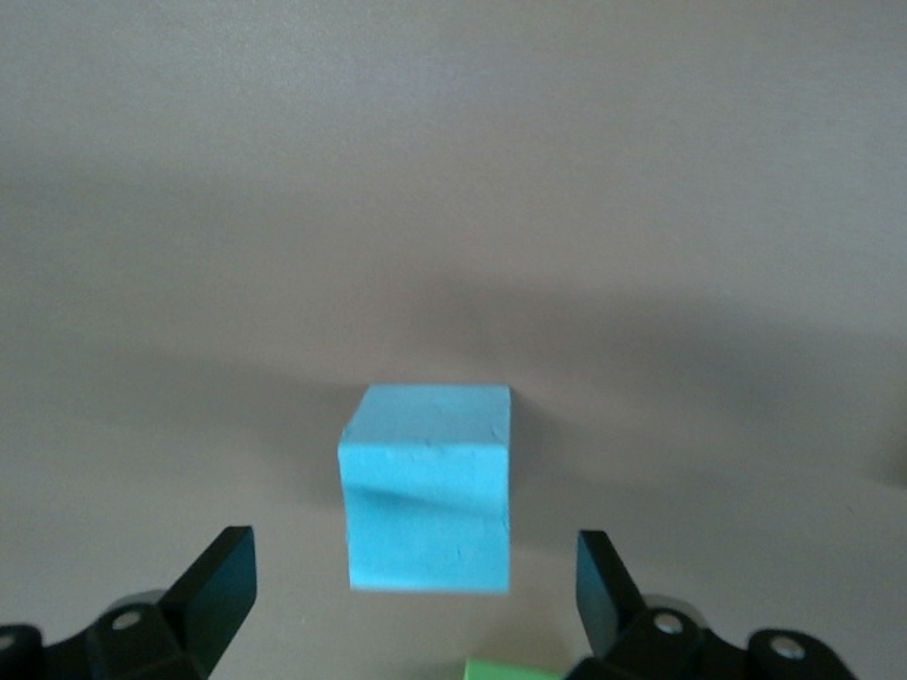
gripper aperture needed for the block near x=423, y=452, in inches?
2.2 inches
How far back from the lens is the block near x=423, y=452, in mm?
181 millimetres
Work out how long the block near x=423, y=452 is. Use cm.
7.9 centimetres
